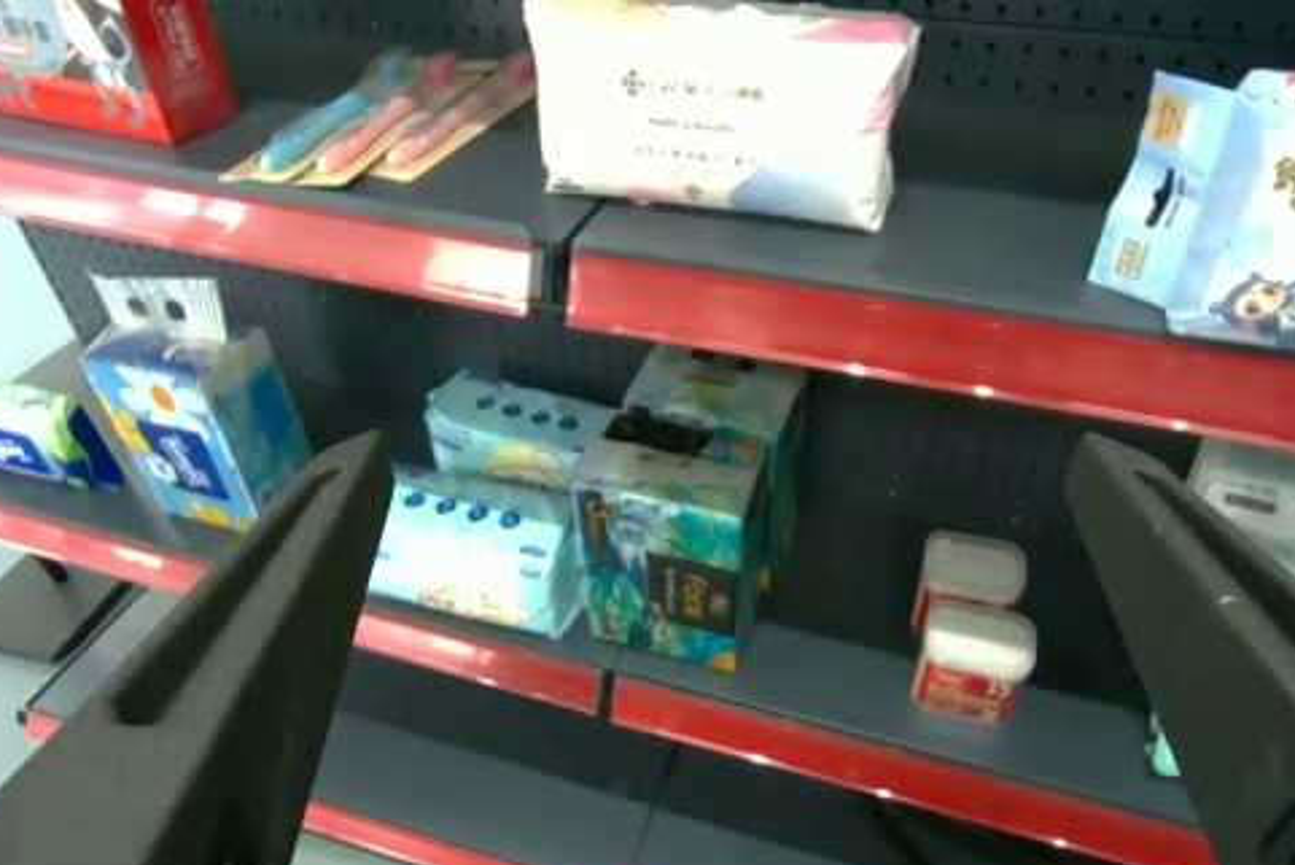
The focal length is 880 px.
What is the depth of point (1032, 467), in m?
0.759
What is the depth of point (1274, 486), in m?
0.687
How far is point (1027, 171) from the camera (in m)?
0.549
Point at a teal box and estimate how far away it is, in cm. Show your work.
Location: (195, 394)
Endpoints: (132, 453), (281, 372)
Size in the image = √((281 − 132)² + (453 − 372)²) = 170 px
Physical size ≈ 15.1 cm
Depth = focal length × physical size ÷ size in the image = 880 × 15.1 ÷ 170 = 78.2 cm
